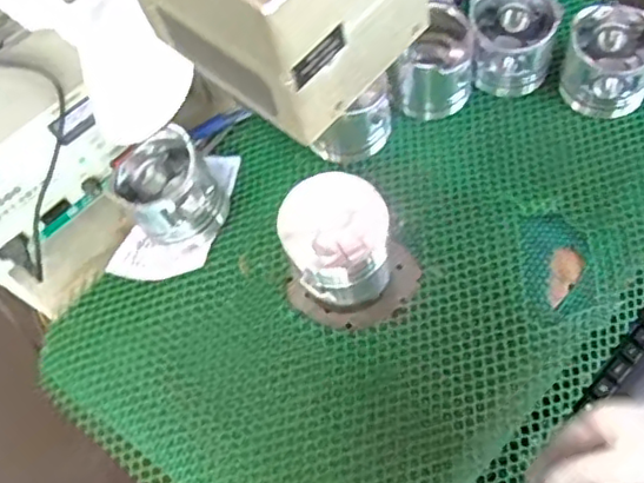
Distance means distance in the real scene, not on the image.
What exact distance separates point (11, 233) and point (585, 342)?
0.543 meters

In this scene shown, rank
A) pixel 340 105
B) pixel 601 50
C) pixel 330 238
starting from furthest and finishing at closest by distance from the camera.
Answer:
pixel 601 50
pixel 330 238
pixel 340 105

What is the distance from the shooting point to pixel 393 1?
1.091 ft

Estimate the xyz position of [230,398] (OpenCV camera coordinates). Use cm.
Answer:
(-7.9, 13.9, 64.2)

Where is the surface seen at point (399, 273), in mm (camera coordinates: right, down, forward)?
(75, 31, 673)

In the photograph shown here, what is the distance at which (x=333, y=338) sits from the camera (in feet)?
2.105

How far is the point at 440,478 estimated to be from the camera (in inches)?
23.08

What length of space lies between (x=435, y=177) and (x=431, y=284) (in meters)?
0.118

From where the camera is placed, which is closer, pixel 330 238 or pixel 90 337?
pixel 330 238

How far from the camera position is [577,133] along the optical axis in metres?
0.714

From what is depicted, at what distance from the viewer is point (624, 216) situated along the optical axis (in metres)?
0.668

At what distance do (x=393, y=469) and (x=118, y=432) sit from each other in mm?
243

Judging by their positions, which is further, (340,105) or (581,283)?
(581,283)

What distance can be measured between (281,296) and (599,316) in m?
0.294

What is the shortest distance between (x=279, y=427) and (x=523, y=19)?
1.565ft

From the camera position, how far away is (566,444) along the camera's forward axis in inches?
18.60

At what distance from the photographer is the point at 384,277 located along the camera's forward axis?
0.665 meters

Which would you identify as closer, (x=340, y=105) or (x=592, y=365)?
(x=340, y=105)

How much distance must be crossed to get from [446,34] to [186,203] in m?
0.319

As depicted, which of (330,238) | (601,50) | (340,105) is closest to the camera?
(340,105)

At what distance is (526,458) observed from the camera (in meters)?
0.587

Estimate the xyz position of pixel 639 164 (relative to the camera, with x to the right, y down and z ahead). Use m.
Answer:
(0.320, -0.077, 0.688)

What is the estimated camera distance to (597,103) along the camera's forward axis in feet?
2.322
